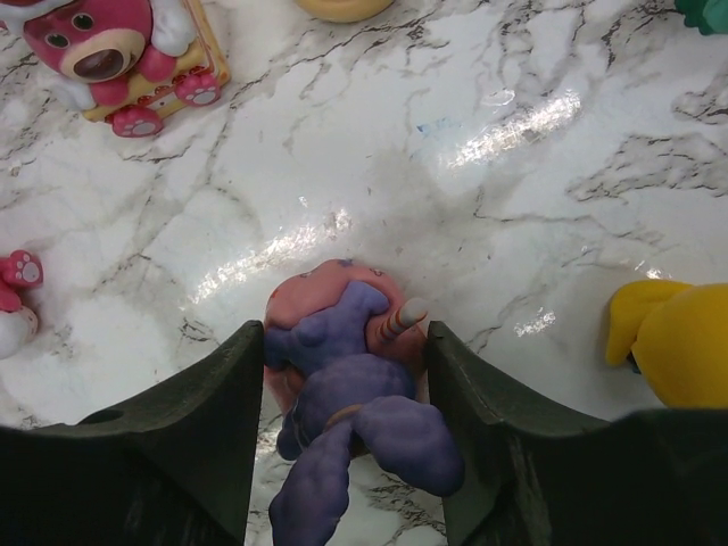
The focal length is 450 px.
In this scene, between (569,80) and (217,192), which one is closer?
(569,80)

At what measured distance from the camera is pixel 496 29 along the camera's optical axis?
150mm

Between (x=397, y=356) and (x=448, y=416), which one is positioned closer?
(x=448, y=416)

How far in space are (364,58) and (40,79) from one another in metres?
0.133

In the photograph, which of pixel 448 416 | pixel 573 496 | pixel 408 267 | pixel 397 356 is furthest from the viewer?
pixel 408 267

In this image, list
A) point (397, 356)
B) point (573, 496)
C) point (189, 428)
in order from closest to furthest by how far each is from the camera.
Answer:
point (573, 496) → point (189, 428) → point (397, 356)

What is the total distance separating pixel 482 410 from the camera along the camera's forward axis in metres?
0.080

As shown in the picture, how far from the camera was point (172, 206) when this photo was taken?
17.3 cm

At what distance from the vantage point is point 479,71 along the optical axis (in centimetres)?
15.2

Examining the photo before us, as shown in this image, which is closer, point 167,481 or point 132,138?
point 167,481

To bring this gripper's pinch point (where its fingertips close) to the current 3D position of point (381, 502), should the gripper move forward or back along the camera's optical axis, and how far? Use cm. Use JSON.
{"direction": "forward", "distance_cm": 2.0}

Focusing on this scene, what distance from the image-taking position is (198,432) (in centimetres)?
8.3

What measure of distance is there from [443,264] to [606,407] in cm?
7.5

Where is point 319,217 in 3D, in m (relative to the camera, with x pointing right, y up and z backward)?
(-0.018, 0.021, -0.164)

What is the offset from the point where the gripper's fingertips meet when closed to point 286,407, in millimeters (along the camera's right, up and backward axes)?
(-21, -25, -1)

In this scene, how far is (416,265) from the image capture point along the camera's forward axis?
16.0 cm

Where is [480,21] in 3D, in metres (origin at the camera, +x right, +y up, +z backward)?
(0.039, 0.087, -0.151)

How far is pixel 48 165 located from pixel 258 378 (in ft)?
0.441

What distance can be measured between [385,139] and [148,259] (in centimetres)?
10.4

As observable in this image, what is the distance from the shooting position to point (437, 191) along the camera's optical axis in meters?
0.157

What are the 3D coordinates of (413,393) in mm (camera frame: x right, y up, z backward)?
(14, -36, -135)

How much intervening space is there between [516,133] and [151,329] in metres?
0.157

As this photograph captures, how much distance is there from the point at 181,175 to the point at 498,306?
0.423 ft

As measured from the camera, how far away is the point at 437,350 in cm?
12.5

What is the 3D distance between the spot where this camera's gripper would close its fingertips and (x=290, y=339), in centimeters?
2.1

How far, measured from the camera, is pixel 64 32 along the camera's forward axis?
0.398 feet

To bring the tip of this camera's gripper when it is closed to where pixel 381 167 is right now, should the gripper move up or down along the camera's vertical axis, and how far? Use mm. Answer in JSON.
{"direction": "up", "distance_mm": 58}
